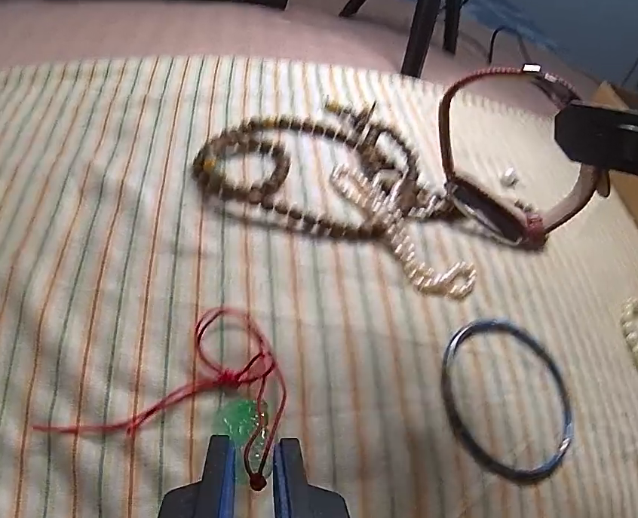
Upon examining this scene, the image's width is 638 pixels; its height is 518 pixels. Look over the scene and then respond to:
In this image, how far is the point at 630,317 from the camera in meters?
0.237

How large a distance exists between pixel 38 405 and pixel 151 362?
41 mm

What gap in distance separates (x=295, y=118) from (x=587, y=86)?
54.6 centimetres

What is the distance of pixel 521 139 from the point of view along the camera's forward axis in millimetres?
338

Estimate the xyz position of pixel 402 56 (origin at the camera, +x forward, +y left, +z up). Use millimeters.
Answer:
(391, -79, 185)

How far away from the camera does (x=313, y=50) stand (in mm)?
340

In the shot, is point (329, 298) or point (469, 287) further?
point (469, 287)

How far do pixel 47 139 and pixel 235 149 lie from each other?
97 millimetres

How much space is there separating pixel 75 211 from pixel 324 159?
0.414 feet

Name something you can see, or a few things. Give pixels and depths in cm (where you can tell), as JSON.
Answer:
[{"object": "brown bead necklace", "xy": [249, 175]}, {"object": "green pendant", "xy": [242, 420], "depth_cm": 13.3}]

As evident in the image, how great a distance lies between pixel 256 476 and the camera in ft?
0.405

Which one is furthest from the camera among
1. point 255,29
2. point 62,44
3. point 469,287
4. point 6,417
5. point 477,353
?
point 255,29

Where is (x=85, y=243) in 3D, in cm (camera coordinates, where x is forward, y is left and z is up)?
(16.9, 9.2, 0.9)

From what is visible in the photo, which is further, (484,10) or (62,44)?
(484,10)

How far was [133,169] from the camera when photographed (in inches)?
7.96

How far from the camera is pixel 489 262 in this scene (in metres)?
0.225

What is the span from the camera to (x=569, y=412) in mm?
181

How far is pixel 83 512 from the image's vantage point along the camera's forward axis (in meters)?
0.109
